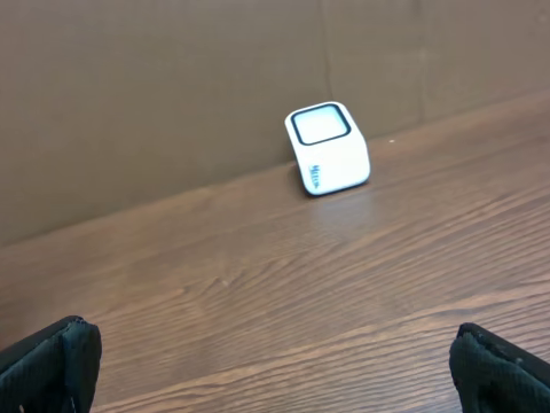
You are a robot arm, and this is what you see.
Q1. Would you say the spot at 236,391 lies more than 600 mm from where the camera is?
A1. no

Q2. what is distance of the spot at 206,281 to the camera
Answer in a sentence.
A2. Looking through the camera, the spot at 206,281 is about 40.0 cm away.

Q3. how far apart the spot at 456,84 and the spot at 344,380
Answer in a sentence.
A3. The direct distance between the spot at 456,84 and the spot at 344,380 works out to 53.6 cm.

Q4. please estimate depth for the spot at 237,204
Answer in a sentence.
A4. From the viewpoint of this photo, the spot at 237,204 is 53.8 cm away.

